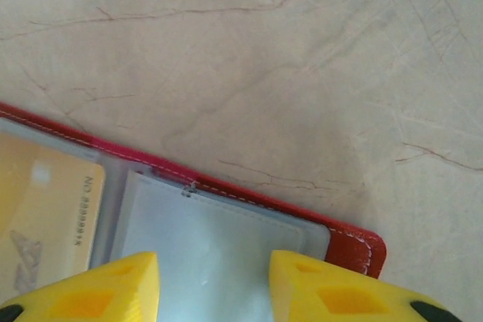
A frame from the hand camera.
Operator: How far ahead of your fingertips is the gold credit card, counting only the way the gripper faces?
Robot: 2.8 centimetres from the fingertips.
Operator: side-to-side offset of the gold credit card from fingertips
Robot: 6.7 centimetres left or so.
